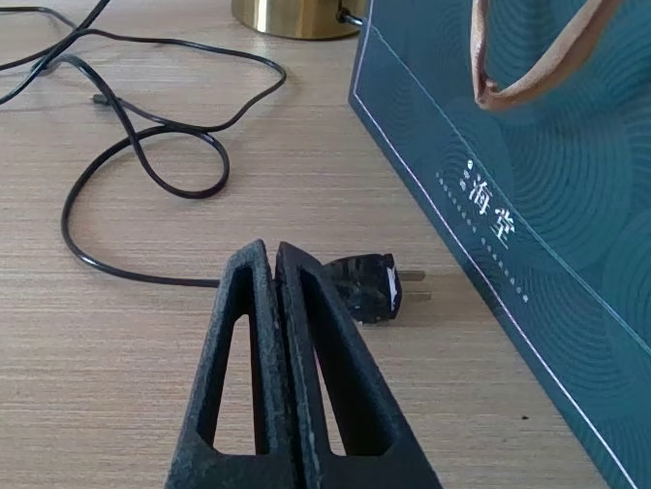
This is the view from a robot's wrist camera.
(1) The surface at [484, 79] and the black plug near [367, 286]: how much farther off is the second one?
Solution: The black plug near [367, 286] sits deeper in the scene than the surface at [484, 79], by 0.056 m.
(2) Which sits in front relative to the camera, the dark teal bag near [624, 225] or the surface at [444, 410]?
Solution: The dark teal bag near [624, 225] and the surface at [444, 410] differ in depth, and the closer of them is the dark teal bag near [624, 225].
(3) What distance is the surface at [599, 50] from the camera at?
Solution: In camera coordinates, the surface at [599, 50] has a depth of 0.226 m.
(4) What's the z-distance of the surface at [456, 55] from the camera?
Solution: The range from the camera to the surface at [456, 55] is 0.303 m.
